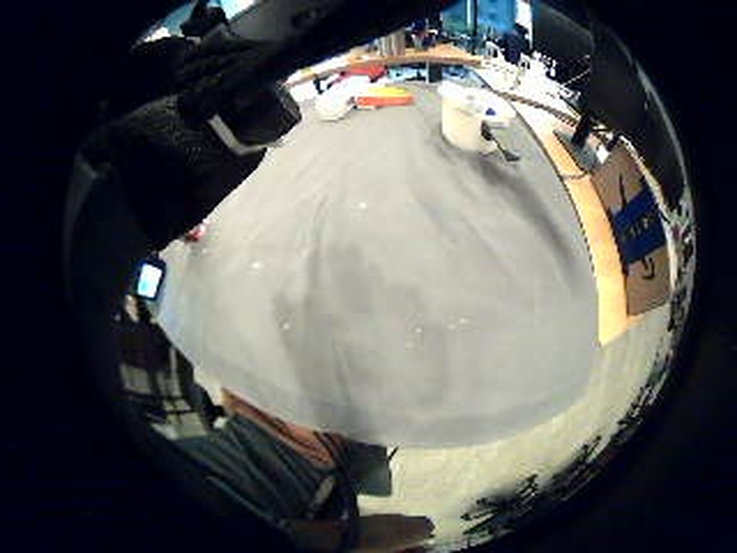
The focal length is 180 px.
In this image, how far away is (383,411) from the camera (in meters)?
0.146

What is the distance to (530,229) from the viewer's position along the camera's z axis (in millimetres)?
181

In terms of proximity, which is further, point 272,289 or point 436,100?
point 436,100

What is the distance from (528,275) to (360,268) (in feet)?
0.665

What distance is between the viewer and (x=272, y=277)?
23.0cm

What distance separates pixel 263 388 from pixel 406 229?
28.3 cm

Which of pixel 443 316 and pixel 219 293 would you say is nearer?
pixel 443 316

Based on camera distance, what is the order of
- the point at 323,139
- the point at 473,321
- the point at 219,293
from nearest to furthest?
the point at 473,321 < the point at 219,293 < the point at 323,139

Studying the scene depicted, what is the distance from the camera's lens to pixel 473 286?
0.176 metres

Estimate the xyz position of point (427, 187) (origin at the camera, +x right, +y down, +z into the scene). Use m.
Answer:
(0.076, -0.089, 0.232)

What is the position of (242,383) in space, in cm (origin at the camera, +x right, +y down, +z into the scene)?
(-18.5, 18.9, 17.8)

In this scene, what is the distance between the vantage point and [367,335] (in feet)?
0.593

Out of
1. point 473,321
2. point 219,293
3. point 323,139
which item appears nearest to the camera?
point 473,321

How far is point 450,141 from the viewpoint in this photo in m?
0.259

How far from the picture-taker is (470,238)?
0.640 ft

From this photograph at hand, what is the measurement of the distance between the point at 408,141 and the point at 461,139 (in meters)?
0.090

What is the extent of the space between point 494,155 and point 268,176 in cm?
42.5

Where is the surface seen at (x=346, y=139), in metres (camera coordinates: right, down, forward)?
(-0.050, -0.223, 0.313)

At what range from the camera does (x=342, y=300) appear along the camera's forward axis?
0.200 metres

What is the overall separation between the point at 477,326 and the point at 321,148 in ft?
1.273

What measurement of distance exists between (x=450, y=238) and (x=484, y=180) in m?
0.112

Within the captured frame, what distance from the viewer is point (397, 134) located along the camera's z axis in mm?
290

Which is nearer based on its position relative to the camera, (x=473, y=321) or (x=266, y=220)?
(x=473, y=321)
